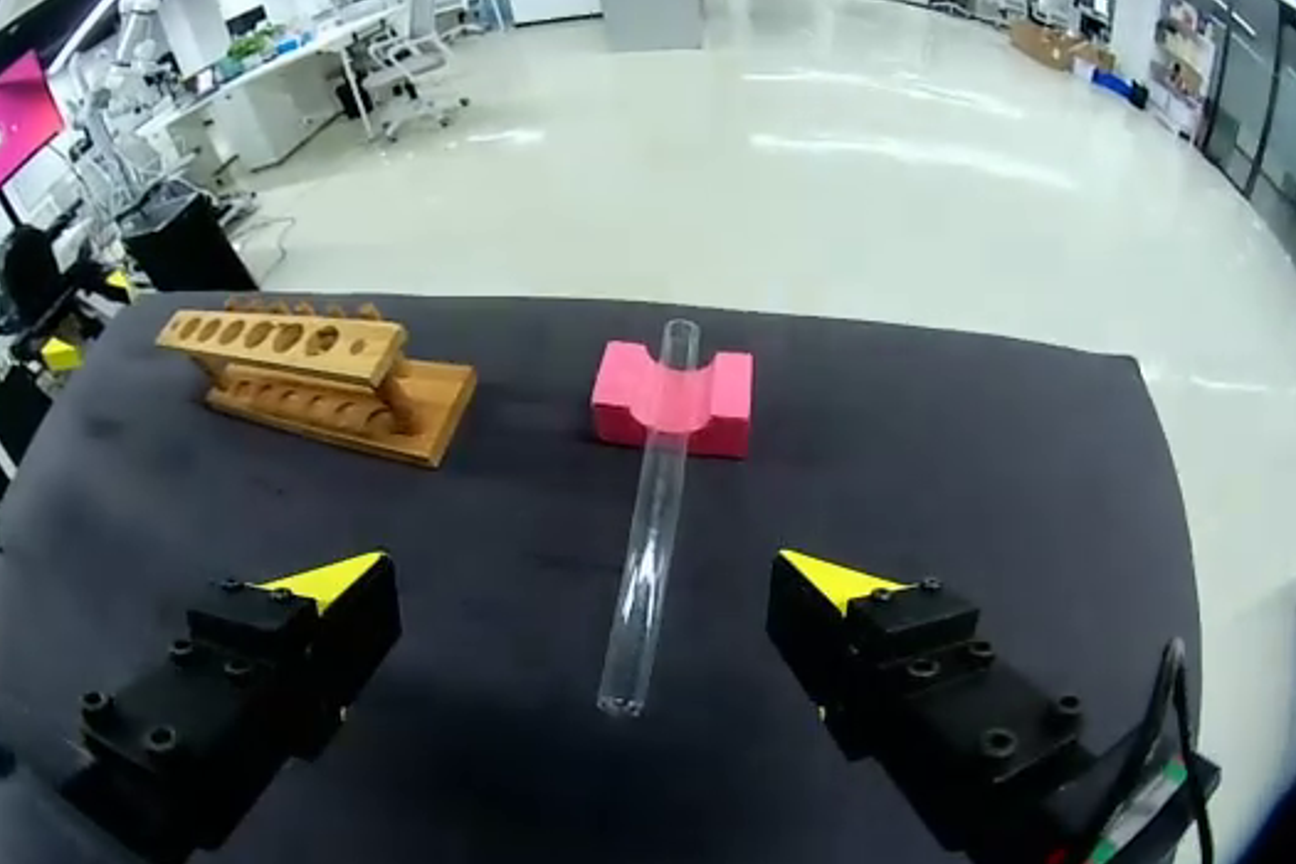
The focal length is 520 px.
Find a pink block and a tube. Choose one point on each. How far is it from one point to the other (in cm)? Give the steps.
Pink block: at (709, 401), depth: about 25.2 cm
Tube: at (655, 529), depth: about 23.8 cm
Offset across the image: about 6.6 cm
Depth offset = 25.2 - 23.8 = 1.4 cm
Distance = sqrt(offset across the image^2 + depth offset^2) = sqrt(6.6^2 + 1.4^2) = 6.7 cm
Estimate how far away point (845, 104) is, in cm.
236.3
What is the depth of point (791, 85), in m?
2.576
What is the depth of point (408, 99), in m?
2.938
